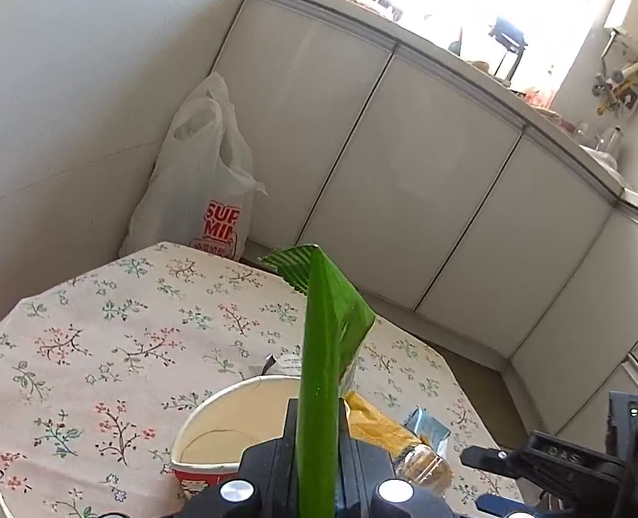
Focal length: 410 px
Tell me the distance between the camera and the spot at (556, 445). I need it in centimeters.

roughly 21.7 centimeters

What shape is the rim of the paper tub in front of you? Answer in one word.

Round

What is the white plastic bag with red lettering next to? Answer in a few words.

The wall and cabinets

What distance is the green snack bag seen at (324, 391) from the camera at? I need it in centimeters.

roughly 7.9 centimeters

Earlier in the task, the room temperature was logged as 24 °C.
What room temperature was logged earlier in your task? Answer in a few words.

24 °C

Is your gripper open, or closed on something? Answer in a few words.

Closed on a green wrapper

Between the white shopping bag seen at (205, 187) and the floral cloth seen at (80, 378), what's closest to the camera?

the floral cloth

